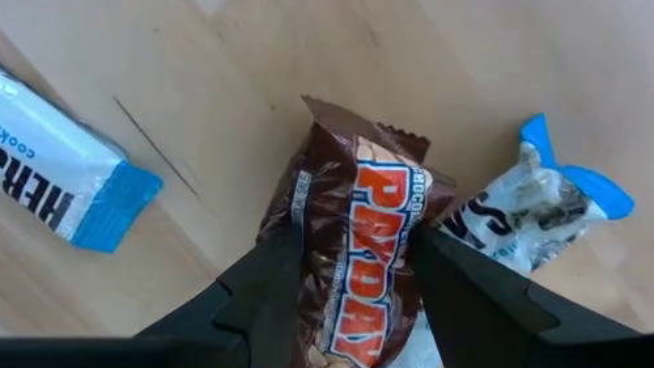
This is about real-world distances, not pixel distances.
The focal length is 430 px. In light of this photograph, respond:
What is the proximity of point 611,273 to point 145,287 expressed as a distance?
0.139 meters

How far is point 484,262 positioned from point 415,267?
0.024 meters

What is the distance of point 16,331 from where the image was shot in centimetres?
14.0

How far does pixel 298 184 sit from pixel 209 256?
0.045 metres

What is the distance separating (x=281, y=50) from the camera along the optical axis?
4.30 inches

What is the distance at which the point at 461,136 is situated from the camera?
0.371 feet

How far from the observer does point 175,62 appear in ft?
0.366

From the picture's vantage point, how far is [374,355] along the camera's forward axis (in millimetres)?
108

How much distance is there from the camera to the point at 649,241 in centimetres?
11.9

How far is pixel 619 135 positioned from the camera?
0.363 feet

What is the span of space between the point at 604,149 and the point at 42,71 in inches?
6.00

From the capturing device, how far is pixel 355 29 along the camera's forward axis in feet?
0.350

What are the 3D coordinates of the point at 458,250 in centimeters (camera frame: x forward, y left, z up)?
(8.9, -2.7, -1.4)

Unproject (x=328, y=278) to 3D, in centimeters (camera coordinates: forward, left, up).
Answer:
(10.2, 0.0, -2.2)

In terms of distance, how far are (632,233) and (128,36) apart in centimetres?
14.7

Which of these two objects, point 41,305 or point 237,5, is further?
point 41,305

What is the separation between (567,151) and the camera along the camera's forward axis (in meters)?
0.113

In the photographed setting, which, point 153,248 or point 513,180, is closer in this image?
point 513,180

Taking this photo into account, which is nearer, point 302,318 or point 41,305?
point 302,318

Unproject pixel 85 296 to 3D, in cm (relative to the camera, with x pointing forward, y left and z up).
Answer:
(13.5, 7.6, -3.6)

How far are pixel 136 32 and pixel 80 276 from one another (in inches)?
3.03
